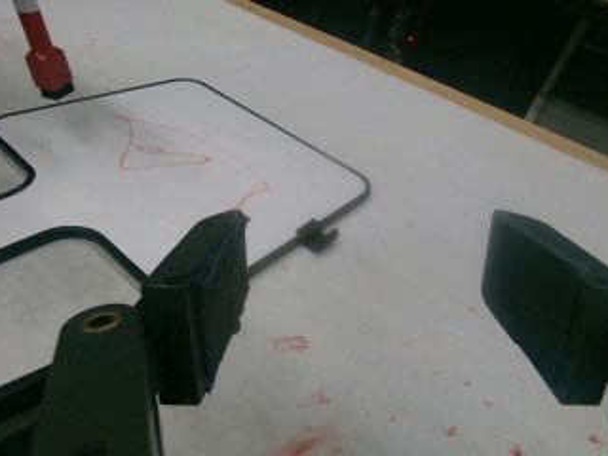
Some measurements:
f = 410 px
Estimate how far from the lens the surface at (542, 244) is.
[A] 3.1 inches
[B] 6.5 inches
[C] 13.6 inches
[A] 3.1 inches
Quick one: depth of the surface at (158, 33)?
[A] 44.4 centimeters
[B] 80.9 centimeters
[A] 44.4 centimeters
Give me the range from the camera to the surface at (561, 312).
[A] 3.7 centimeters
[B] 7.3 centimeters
[B] 7.3 centimeters
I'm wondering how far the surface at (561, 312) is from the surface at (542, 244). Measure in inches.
0.5 inches.
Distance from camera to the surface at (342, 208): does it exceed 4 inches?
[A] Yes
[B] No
[A] Yes
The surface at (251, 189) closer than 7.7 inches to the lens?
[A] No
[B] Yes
[A] No
